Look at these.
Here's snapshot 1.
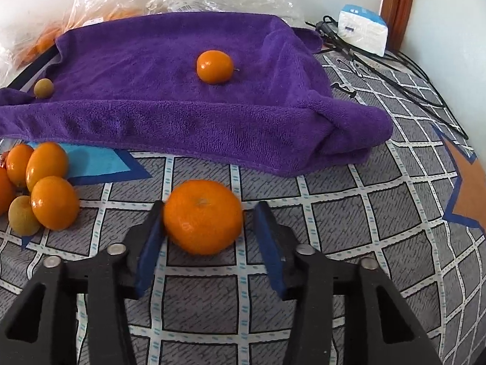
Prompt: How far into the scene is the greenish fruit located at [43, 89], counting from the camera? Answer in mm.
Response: Somewhere near 196 millimetres.

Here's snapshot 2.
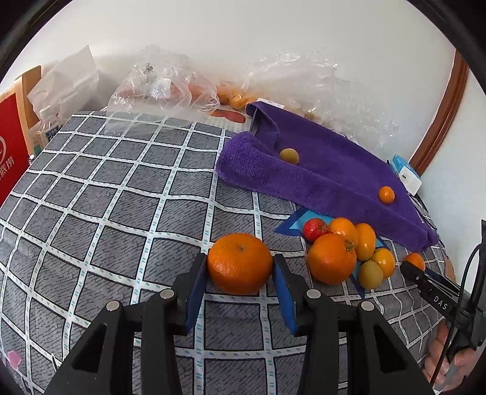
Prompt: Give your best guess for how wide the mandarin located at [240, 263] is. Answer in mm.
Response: Close to 38 millimetres.

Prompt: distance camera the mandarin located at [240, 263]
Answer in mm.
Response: Close to 101 millimetres.

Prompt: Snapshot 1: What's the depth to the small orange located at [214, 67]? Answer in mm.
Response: Roughly 183 millimetres from the viewpoint.

